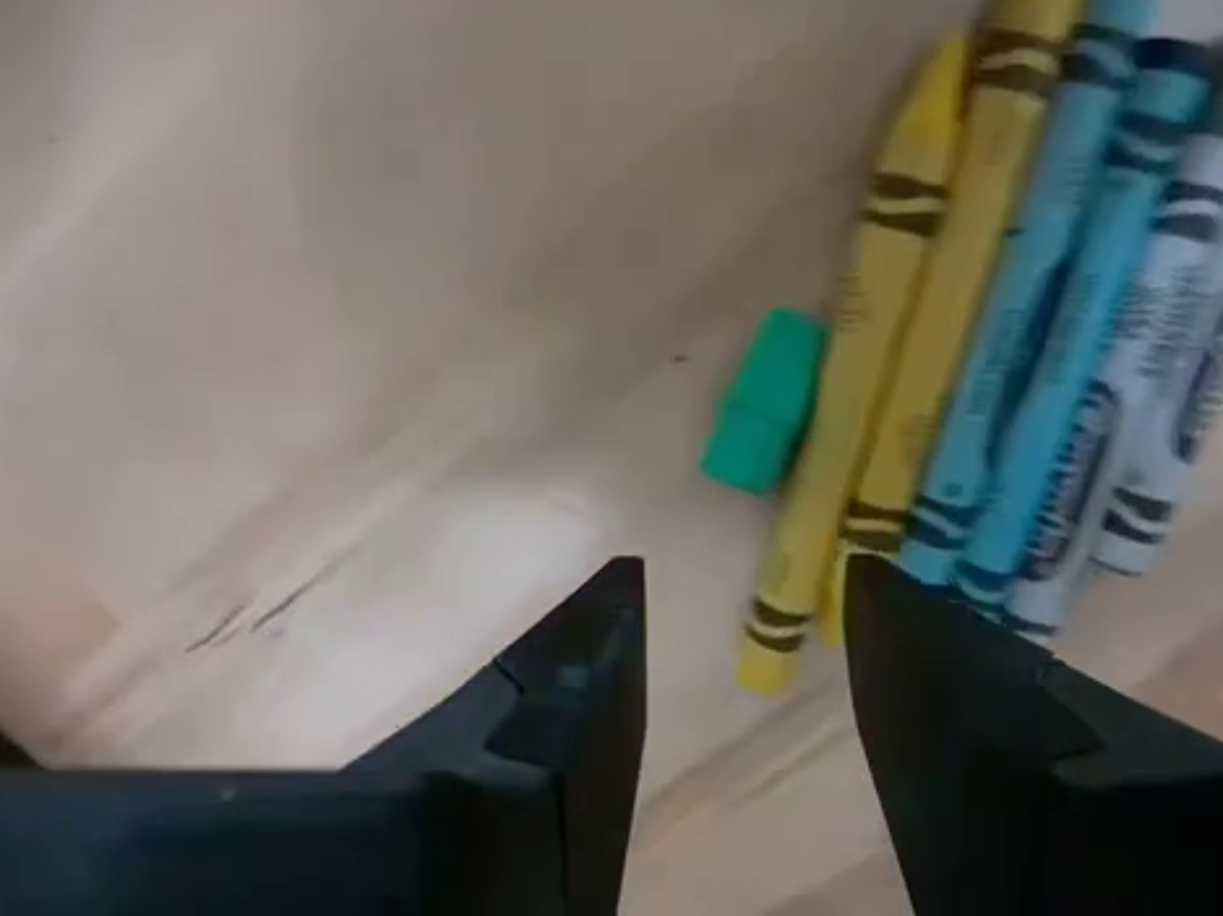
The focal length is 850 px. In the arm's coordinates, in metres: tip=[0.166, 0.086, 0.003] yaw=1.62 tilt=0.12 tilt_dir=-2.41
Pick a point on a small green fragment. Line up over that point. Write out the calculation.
Small green fragment: at (765, 431)
Where the gripper would land: (753, 567)
Error right in the image: about 0.001 m
Error up in the image: about 0.020 m
Image right, in the arm's axes = (cos(yaw), sin(yaw)) = (cos(1.62), sin(1.62)) = (-0.049, 0.999)
Image up, in the arm's axes = (-sin(yaw), cos(yaw)) = (-0.999, -0.049)
Move = error right * image right + error up * image up = 0.001 * (-0.049, 0.999) + 0.020 * (-0.999, -0.049) = (-0.020, 0.000) m
Goal = tip + move = (0.166, 0.086) + (-0.020, 0.000) = (0.146, 0.086) m
Distance to move = sqrt((-0.020)^2 + 0.000^2) = 0.02000 m
Lined up already (within 0.02 m)? 0.02000 >= 0.02, so no
